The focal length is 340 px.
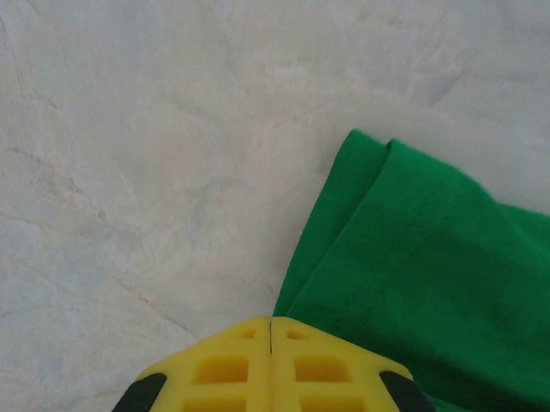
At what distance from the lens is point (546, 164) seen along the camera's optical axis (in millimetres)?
102

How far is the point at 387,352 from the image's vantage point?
4.34 inches

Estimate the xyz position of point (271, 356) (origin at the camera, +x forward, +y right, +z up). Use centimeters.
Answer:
(6.8, -0.1, -3.0)

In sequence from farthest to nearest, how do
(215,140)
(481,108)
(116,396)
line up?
(116,396), (215,140), (481,108)

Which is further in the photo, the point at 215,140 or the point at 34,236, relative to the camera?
the point at 34,236

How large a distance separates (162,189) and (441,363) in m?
0.11

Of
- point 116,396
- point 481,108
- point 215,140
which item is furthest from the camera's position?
point 116,396

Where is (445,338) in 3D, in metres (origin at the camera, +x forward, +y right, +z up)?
(0.105, 0.053, -0.041)

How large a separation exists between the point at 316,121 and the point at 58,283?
0.13m

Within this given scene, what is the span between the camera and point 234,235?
127 millimetres

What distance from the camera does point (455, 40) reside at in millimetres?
104

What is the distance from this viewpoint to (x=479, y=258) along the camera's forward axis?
100 mm

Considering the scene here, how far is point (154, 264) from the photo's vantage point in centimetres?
13.7

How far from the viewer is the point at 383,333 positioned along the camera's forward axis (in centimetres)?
10.9

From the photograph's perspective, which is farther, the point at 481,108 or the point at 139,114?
the point at 139,114

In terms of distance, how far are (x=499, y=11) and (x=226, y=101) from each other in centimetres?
8.8

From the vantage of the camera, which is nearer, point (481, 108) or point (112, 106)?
point (481, 108)

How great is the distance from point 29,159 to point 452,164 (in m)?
0.17

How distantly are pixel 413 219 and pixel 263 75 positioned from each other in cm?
6.9

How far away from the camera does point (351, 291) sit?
0.358 feet

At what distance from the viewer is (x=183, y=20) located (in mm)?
122

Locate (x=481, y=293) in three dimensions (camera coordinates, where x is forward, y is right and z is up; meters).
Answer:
(0.102, 0.062, -0.026)

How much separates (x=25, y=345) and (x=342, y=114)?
0.18 m
